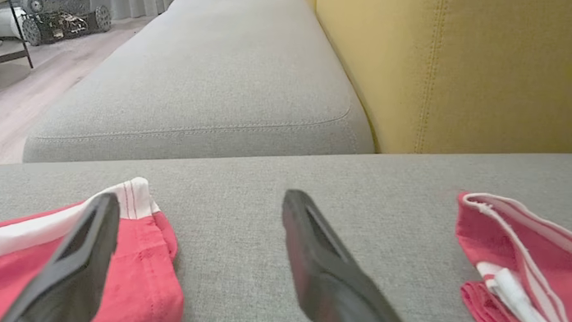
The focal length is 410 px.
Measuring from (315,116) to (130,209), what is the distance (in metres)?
0.373

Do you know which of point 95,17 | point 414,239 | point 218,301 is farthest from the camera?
point 95,17

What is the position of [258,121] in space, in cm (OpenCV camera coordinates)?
(-4.0, -5.6, 58.9)

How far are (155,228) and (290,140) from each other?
0.343 m

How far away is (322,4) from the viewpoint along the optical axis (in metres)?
1.240

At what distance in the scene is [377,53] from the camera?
636mm

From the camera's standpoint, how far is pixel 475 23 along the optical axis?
477 millimetres

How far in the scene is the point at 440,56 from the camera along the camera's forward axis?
50.5cm

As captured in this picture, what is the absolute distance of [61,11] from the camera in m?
2.905

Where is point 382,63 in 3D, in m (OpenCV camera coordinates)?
(0.131, -0.136, 0.614)

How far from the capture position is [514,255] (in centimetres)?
24.2

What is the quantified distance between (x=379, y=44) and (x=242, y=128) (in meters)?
0.231

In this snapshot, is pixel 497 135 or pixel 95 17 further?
pixel 95 17

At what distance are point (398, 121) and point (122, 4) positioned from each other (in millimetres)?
3590

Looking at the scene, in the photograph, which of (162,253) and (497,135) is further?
(497,135)

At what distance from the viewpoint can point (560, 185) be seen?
37.2 cm

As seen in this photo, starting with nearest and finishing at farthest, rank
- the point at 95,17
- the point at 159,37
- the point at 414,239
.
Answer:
the point at 414,239 < the point at 159,37 < the point at 95,17

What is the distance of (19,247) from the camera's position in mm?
238

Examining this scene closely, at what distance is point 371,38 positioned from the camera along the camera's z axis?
675 millimetres

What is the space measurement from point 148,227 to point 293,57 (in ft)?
1.913

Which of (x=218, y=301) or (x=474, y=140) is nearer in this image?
(x=218, y=301)

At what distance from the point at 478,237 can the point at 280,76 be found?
480mm

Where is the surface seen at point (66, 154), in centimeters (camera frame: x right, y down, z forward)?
(-33.8, -1.1, 57.4)
